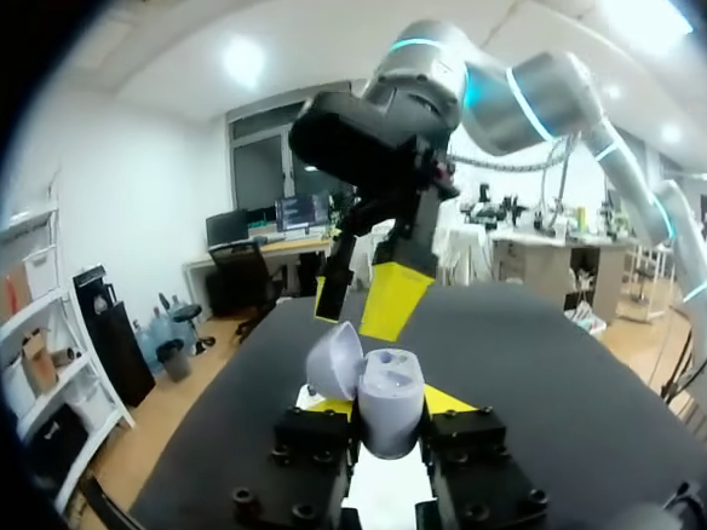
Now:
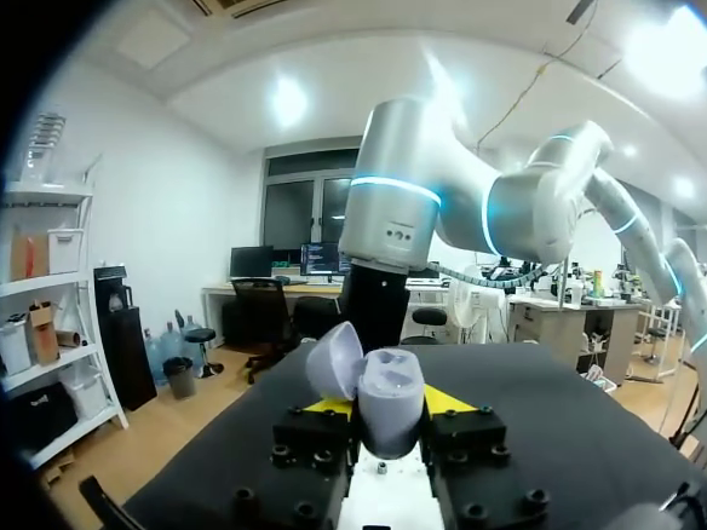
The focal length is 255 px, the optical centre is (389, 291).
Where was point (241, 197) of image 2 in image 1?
[209, 166]
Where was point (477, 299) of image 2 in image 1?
[457, 238]
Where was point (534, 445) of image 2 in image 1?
[519, 401]
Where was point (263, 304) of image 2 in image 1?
[244, 266]
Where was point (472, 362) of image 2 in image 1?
[452, 306]
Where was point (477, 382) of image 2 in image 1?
[457, 329]
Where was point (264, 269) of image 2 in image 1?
[241, 232]
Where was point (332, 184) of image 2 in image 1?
hidden
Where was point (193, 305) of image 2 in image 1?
[176, 283]
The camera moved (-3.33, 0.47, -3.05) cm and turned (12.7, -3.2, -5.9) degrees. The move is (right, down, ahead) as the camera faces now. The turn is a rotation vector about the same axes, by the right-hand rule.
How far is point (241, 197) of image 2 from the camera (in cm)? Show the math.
Match in image 1: (209, 166)
Lens distortion: too large to triangulate
Estimated depth ≈ 272.7 cm
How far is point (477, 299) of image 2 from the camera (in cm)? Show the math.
Match in image 1: (457, 238)
Lens distortion: small
With the camera's turn undone = (457, 238) rotated by (-12.7, 3.2, 5.9) degrees = (473, 303)
Disparity in x = 473 − 477 = -4 px, too small to triangulate
Estimated depth ≈ 116.7 cm
